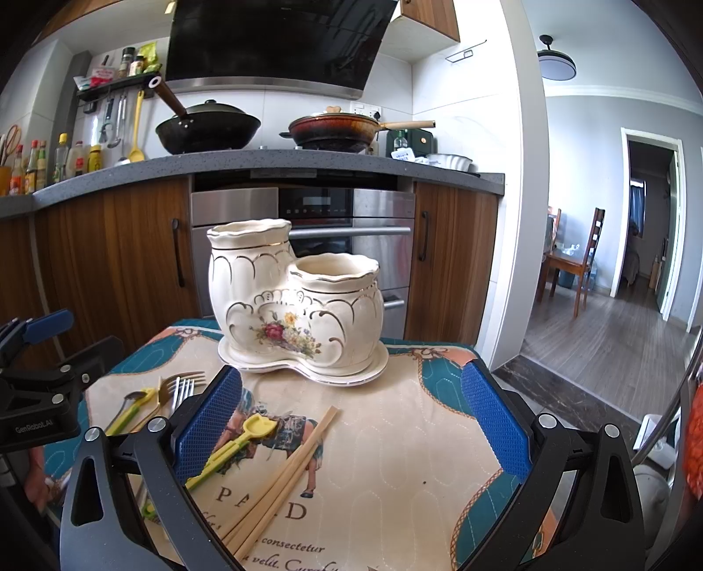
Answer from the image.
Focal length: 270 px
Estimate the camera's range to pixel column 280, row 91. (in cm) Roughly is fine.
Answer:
93
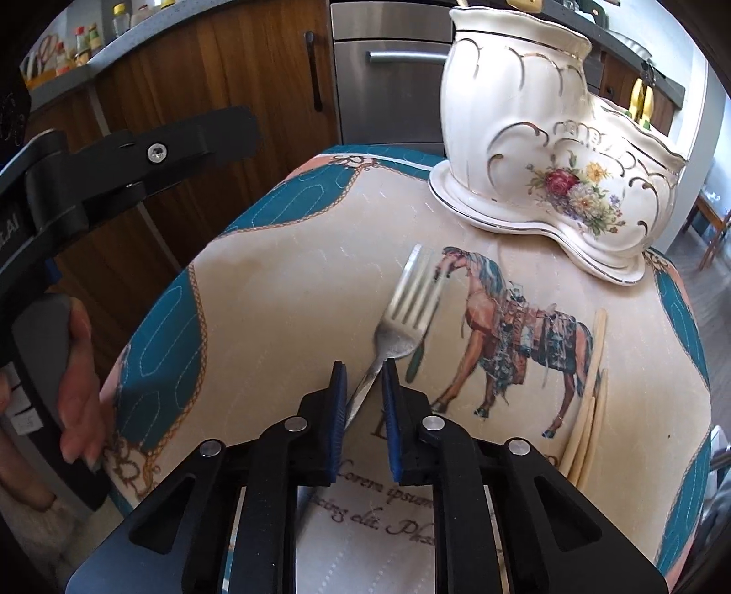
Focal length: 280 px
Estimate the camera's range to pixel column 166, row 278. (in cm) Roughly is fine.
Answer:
57
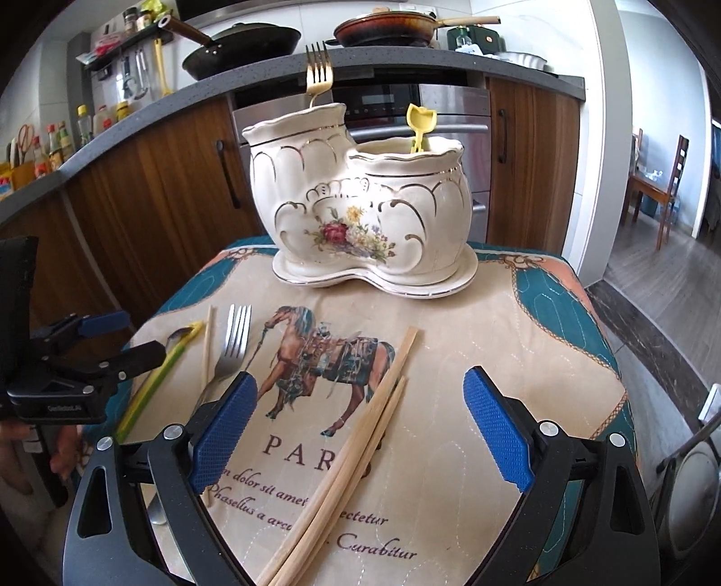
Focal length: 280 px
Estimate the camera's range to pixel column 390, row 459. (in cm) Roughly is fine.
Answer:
12
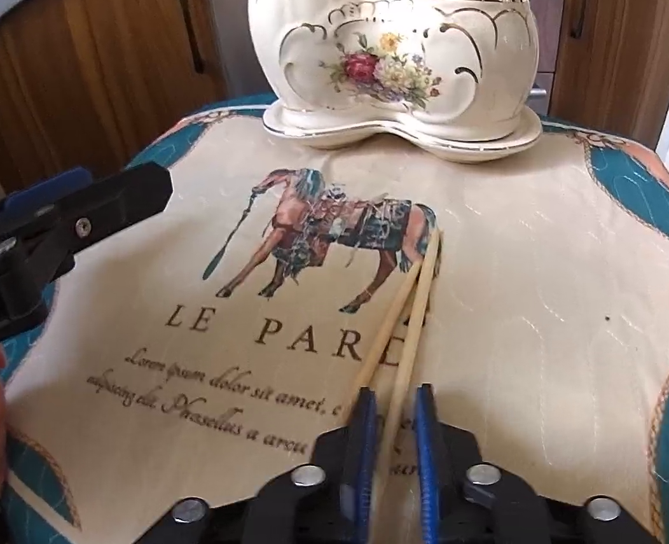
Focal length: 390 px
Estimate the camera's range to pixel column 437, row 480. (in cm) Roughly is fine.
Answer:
7
